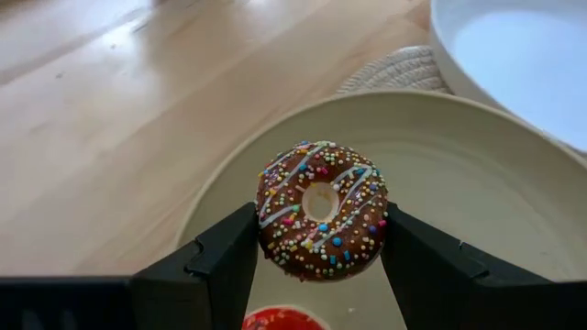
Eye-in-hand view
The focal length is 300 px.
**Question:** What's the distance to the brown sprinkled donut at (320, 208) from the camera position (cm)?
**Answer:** 10.1 cm

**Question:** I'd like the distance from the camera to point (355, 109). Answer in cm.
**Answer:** 15.2 cm

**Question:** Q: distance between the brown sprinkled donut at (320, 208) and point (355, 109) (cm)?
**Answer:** 7.1 cm

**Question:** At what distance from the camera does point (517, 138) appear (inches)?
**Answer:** 5.5 in

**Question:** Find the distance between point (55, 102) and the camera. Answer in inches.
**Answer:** 7.3 in

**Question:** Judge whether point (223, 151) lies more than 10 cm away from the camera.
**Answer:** yes

